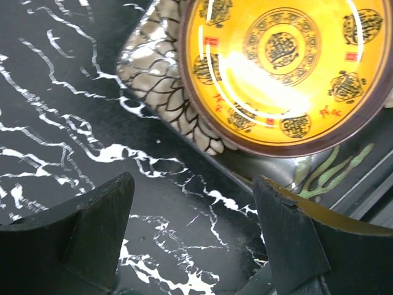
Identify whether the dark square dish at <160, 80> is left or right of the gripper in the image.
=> left
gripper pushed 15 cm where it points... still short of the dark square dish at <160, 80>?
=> no
